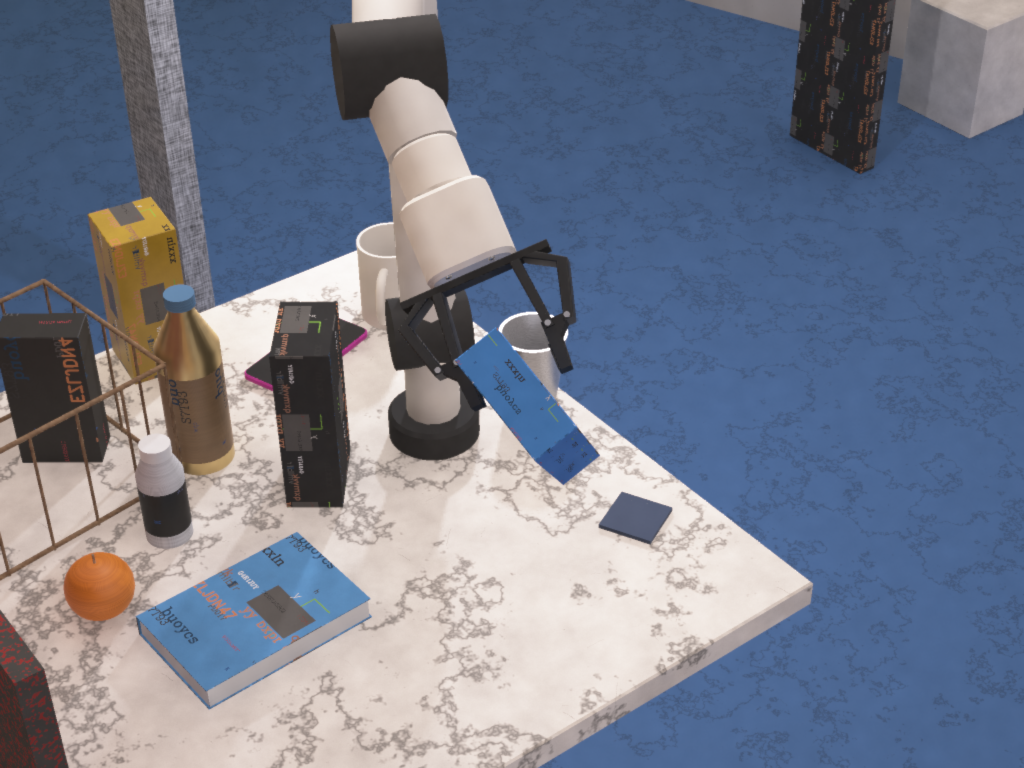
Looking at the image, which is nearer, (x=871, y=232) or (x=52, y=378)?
(x=52, y=378)

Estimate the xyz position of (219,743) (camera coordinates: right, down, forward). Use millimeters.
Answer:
(-251, 308, 1493)

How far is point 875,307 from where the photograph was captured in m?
3.36

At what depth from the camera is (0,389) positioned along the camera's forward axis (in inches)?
125.30

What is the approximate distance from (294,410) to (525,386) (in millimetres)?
531

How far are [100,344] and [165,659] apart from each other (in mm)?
1811

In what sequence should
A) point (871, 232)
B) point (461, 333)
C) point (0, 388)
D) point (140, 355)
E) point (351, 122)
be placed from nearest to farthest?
point (461, 333), point (140, 355), point (0, 388), point (871, 232), point (351, 122)

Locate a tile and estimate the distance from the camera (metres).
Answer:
(635, 517), 1.712 metres

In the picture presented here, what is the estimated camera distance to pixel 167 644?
155.4 centimetres

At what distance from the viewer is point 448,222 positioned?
126.3 centimetres

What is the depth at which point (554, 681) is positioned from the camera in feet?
5.07

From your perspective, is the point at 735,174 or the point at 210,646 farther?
the point at 735,174

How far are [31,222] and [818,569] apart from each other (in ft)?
6.03

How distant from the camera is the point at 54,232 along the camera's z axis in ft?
11.84

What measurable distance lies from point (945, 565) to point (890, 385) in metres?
0.47

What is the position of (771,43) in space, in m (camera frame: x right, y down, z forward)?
(0.635, -0.833, 4.266)

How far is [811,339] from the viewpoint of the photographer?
3.28m

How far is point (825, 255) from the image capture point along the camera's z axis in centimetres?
350.8
